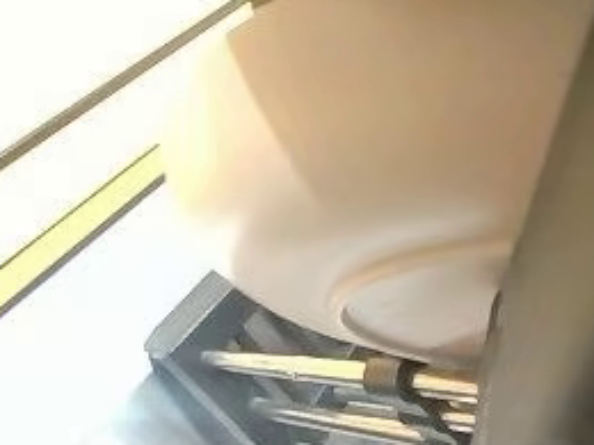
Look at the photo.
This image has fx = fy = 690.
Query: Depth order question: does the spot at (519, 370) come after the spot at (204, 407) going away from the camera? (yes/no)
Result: no
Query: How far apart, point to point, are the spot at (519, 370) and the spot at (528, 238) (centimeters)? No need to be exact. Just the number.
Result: 2
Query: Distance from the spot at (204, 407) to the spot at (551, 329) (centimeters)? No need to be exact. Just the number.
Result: 26
